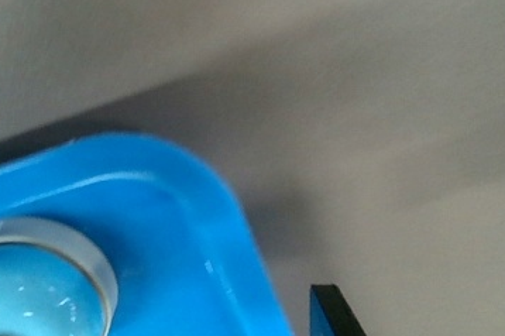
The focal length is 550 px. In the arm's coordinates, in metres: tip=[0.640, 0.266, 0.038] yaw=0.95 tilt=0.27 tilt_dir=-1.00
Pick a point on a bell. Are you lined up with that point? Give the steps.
Bell: pixel (28, 307)
Spot straight below the gripper: (165, 222)
Gap right in the image ≈ -0.042 m
Gap up in the image ≈ -0.014 m
Image right, in the arm's axes = (cos(yaw), sin(yaw)) = (cos(0.95), sin(0.95)) = (0.582, 0.813)
Image up, in the arm's axes = (-sin(yaw), cos(yaw)) = (-0.813, 0.582)
Move = gap right × image right + gap up × image up = -0.042 × (0.582, 0.813) + (-0.014) × (-0.813, 0.582) = (-0.013, -0.042) m
Target = tip + move = (0.640, 0.266) + (-0.013, -0.042) = (0.627, 0.224) m
Distance to move = √((-0.013)² + (-0.042)²) = 0.044 m
Lined up (within 0.02 m)? 0.044 ≥ 0.02, so no
